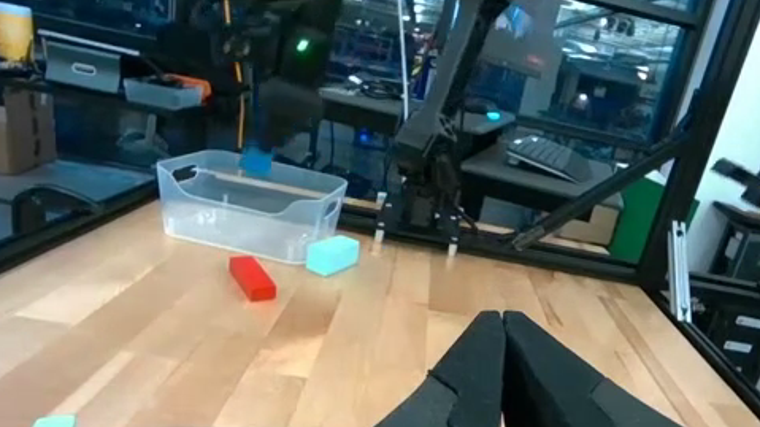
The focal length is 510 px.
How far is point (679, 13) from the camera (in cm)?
326.4
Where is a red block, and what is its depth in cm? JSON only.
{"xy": [249, 273], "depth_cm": 53.2}
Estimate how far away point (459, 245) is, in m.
0.76
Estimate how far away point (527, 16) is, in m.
1.21
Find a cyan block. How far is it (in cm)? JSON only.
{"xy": [333, 253], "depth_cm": 60.0}
